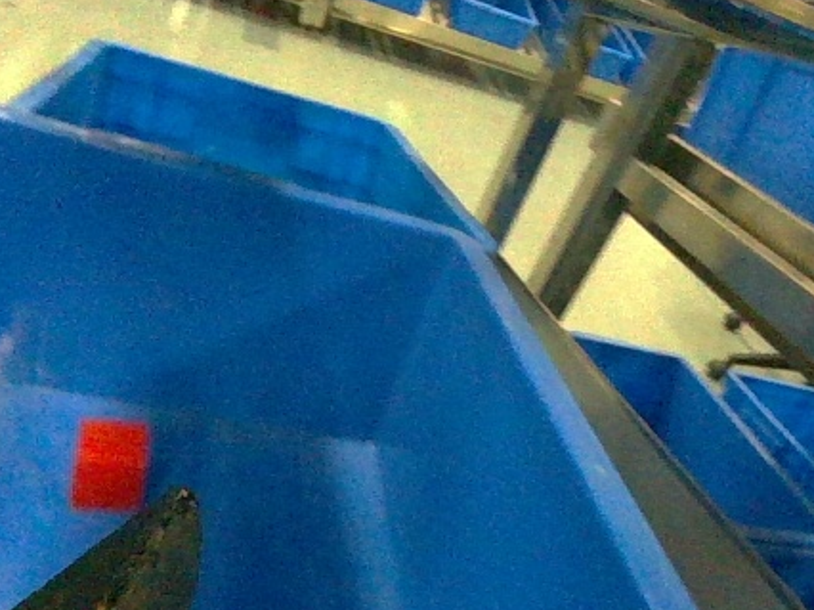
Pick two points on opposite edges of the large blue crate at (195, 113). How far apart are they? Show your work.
Actual size ≈ 32.9 cm
Opposite edges: (54, 72), (443, 186)
Apparent size = √((443 - 54)² + (186 - 72)²) = 405 px
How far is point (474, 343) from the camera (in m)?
0.416
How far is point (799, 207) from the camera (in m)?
0.785
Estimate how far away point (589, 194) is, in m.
0.910
